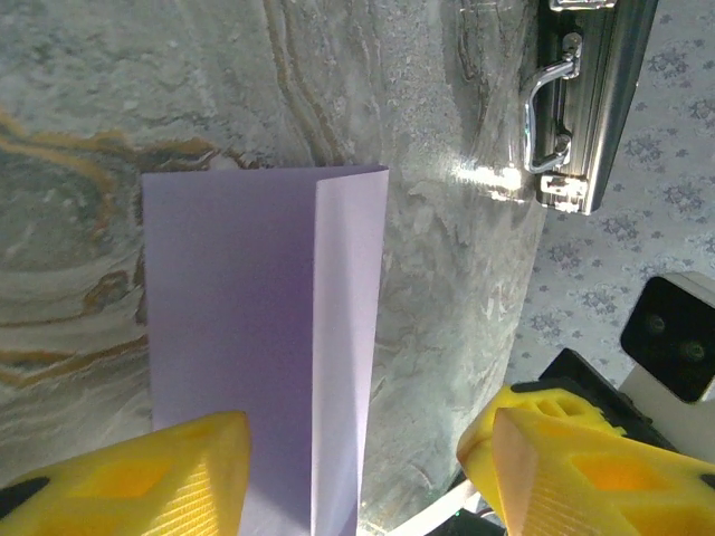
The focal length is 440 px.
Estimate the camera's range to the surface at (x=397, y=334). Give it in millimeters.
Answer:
231 millimeters
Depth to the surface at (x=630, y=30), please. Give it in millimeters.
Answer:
286 millimeters
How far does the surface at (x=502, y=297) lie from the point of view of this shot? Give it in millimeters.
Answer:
474 millimeters
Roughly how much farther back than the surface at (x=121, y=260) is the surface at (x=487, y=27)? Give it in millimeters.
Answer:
144 millimeters
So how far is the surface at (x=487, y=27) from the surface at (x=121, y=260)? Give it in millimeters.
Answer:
225 millimeters
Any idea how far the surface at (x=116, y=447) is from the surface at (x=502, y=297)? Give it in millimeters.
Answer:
444 millimeters
